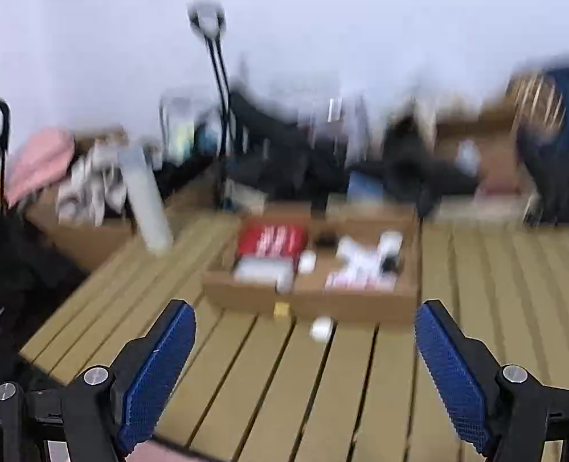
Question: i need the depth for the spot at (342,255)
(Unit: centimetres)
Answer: About 59.5 cm.

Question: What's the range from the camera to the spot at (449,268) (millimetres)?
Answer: About 551 mm.

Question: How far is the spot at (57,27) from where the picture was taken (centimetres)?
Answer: About 122.2 cm.

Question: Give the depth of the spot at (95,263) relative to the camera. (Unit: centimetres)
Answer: About 95.0 cm.

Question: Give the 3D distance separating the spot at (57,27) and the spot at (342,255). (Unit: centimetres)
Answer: About 169.5 cm.

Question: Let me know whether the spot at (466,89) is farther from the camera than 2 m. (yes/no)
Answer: No.

